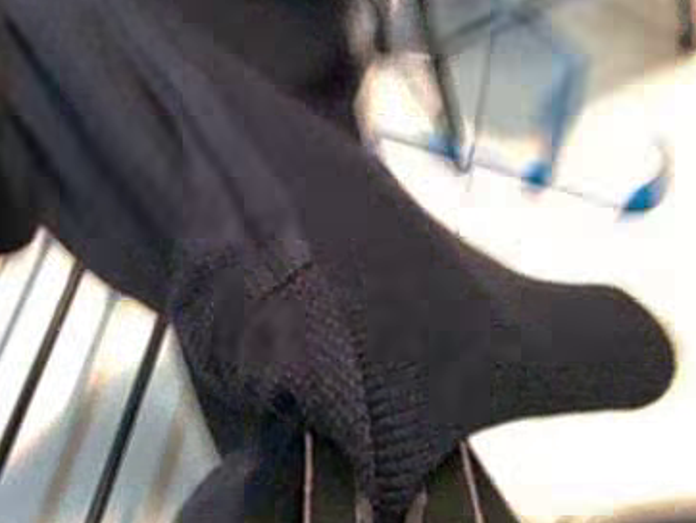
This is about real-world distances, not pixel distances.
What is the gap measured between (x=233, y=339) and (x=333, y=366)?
0.018m

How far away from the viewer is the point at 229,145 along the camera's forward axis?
12.9cm

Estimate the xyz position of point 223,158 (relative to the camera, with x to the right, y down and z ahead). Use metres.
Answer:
(-0.021, -0.017, 0.126)

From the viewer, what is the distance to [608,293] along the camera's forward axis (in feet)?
0.433

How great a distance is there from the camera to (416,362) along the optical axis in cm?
8.9

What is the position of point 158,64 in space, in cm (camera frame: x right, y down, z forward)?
(-3.7, -3.8, 14.6)

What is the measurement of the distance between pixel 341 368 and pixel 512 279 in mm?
44

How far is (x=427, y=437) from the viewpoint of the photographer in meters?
0.085

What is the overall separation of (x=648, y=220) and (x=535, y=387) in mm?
948

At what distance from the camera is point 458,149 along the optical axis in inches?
40.67

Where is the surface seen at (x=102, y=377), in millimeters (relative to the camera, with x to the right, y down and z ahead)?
(-293, 139, 918)

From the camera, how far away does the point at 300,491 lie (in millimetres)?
79

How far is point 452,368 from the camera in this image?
0.092 m

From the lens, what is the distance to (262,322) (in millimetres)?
94

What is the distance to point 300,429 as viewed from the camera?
0.274 ft
